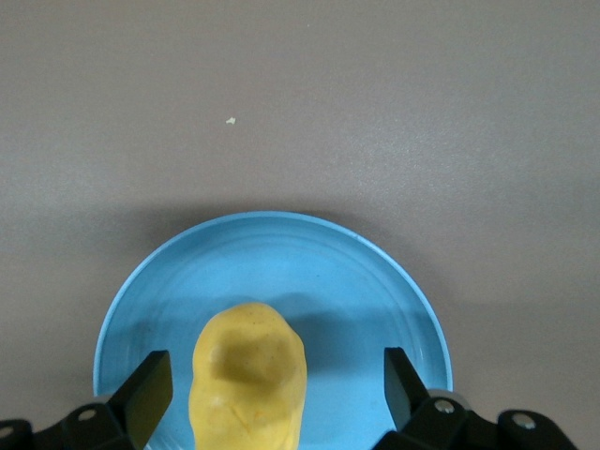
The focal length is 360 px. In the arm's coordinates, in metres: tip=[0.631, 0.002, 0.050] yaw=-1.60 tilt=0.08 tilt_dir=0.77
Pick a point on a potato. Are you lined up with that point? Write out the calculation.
Potato: at (248, 381)
Going straight down, the gripper lands at: (280, 349)
Error right in the picture ≈ -0.013 m
Error up in the picture ≈ -0.009 m
Picture right, in the arm's axes = (cos(yaw), sin(yaw)) = (cos(-1.60), sin(-1.60)) = (-0.029, -1.000)
Picture up, in the arm's axes = (-sin(yaw), cos(yaw)) = (1.000, -0.029)
Move = error right × picture right + error up × picture up = -0.013 × (-0.029, -1.000) + (-0.009) × (1.000, -0.029) = (-0.009, 0.013) m
Goal = tip + move = (0.631, 0.002) + (-0.009, 0.013) = (0.622, 0.015) m
Distance to move = √((-0.009)² + 0.013²) = 0.016 m
Lined up (within 0.02 m)? 0.016 < 0.02, so yes
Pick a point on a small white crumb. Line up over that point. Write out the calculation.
Small white crumb: at (230, 120)
Going straight down, the gripper lands at: (280, 349)
Error right in the picture ≈ -0.032 m
Error up in the picture ≈ 0.119 m
Picture right, in the arm's axes = (cos(yaw), sin(yaw)) = (cos(-1.60), sin(-1.60)) = (-0.029, -1.000)
Picture up, in the arm's axes = (-sin(yaw), cos(yaw)) = (1.000, -0.029)
Move = error right × picture right + error up × picture up = -0.032 × (-0.029, -1.000) + 0.119 × (1.000, -0.029) = (0.120, 0.029) m
Goal = tip + move = (0.631, 0.002) + (0.120, 0.029) = (0.751, 0.031) m
Distance to move = √(0.120² + 0.029²) = 0.123 m
Lined up already (within 0.02 m)? 0.123 ≥ 0.02, so no
